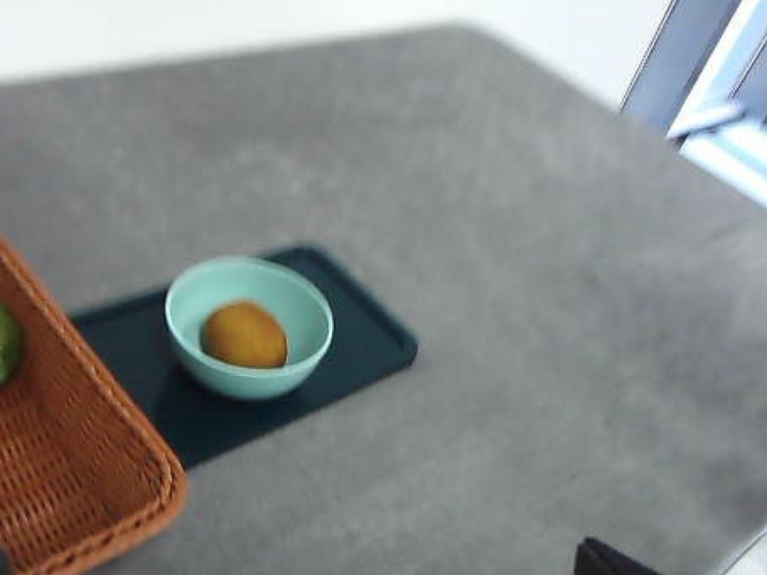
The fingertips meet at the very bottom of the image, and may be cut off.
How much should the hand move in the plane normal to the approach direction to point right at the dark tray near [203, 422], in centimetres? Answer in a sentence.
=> It's 6.7 centimeters left and 14.6 centimeters down in the gripper's frame.
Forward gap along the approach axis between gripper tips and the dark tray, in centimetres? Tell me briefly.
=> Around 39.1 centimeters forward.
